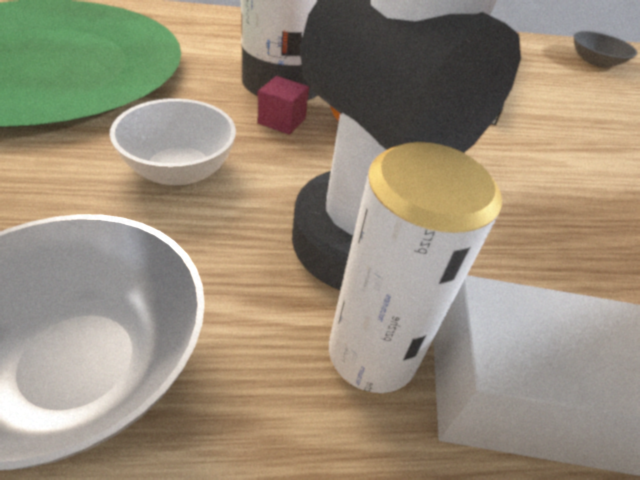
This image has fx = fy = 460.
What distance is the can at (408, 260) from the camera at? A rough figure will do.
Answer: Around 0.18 metres.
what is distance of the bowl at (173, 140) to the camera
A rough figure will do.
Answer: Around 0.39 metres.
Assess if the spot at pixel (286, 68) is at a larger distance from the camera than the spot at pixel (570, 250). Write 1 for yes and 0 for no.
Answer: 1
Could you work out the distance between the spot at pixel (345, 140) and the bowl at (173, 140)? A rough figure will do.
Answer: Around 0.19 metres.
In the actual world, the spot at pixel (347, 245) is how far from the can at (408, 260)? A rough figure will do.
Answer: Around 0.11 metres.
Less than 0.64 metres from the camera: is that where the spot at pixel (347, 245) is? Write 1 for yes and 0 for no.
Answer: 1
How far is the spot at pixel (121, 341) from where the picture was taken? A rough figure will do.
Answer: Around 0.26 metres.
